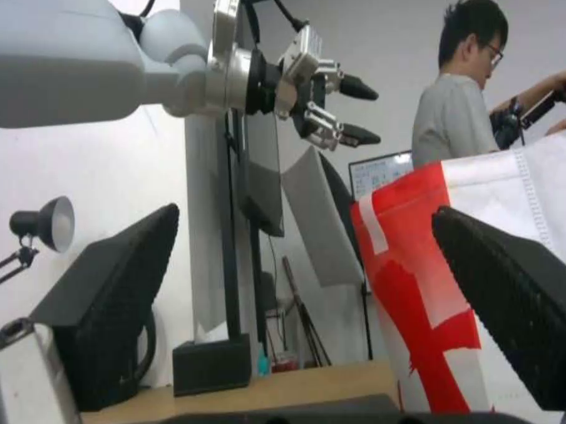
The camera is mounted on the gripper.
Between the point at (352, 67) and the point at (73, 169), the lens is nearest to the point at (73, 169).
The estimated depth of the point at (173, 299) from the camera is 96.0 cm.
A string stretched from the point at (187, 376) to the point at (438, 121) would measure 97.5 cm.
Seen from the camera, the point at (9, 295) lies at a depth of 102.3 cm.
